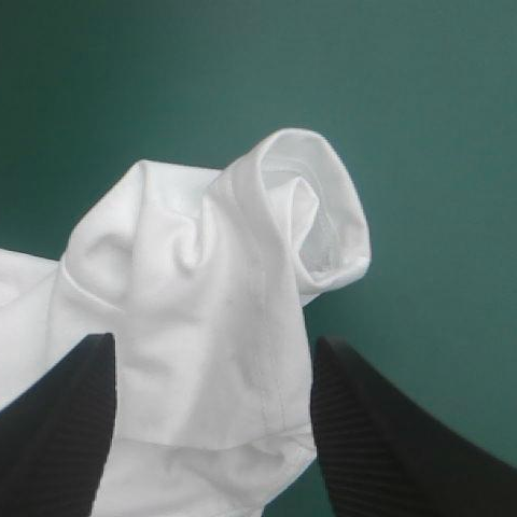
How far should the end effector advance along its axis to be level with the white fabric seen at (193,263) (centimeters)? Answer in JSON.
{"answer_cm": 7.7}
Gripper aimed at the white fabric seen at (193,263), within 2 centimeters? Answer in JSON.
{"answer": true}
